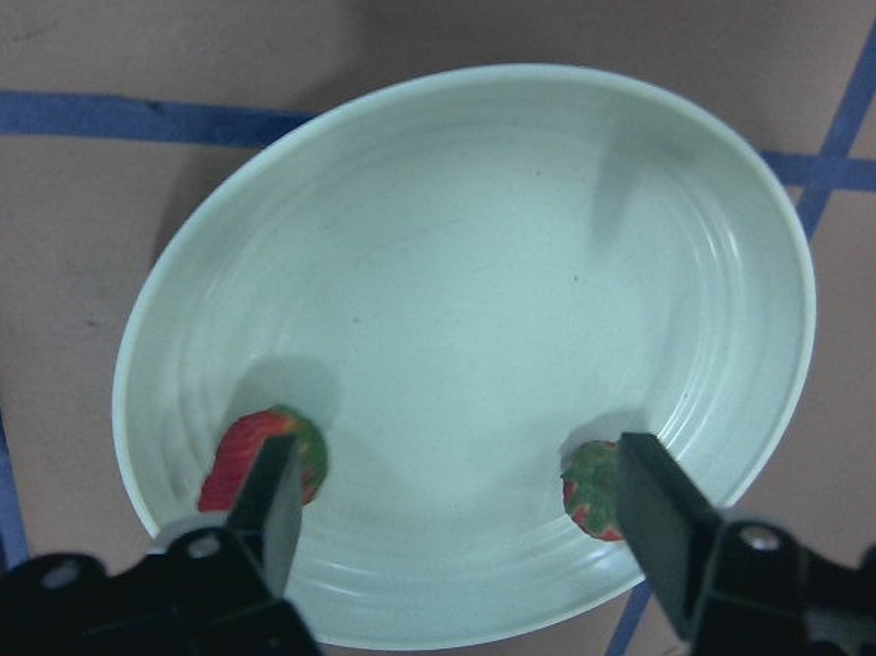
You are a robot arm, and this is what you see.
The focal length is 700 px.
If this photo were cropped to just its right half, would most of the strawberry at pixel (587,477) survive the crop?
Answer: yes
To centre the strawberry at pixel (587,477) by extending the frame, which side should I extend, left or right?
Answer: right
